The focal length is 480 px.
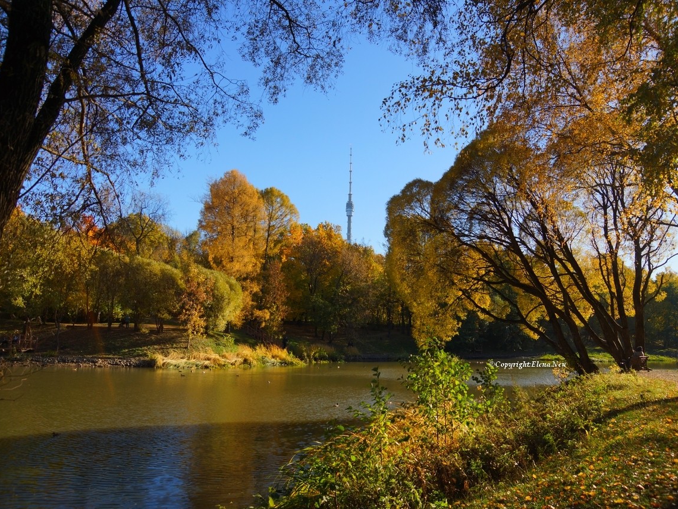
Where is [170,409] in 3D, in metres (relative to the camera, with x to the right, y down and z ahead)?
(-4.88, 4.48, 13.96)

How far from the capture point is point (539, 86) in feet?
24.1

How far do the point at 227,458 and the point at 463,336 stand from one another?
113 feet

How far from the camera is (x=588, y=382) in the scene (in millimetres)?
10509

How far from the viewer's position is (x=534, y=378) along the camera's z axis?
23084 millimetres

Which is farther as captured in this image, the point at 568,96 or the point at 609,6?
the point at 568,96

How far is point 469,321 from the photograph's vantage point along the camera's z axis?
4081cm

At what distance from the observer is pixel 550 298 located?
15.6m

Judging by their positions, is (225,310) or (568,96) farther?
(225,310)

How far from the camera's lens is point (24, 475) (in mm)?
7939

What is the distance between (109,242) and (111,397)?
12.0 metres

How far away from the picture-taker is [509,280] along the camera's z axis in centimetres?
1397

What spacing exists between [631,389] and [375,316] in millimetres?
38702

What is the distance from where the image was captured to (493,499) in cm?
482

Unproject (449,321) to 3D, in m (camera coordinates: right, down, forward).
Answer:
(3.72, 2.24, 16.15)

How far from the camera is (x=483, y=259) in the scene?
1543 cm

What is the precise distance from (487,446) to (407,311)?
40.4 meters

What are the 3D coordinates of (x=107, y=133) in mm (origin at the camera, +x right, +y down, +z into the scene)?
(-2524, -1315, 5253)

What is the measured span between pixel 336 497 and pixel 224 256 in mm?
30023

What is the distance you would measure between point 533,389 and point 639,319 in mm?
3916

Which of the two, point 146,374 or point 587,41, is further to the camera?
point 146,374

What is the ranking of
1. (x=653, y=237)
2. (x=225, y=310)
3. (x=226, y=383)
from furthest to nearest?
(x=225, y=310) > (x=226, y=383) > (x=653, y=237)

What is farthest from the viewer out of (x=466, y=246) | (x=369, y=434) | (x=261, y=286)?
(x=261, y=286)
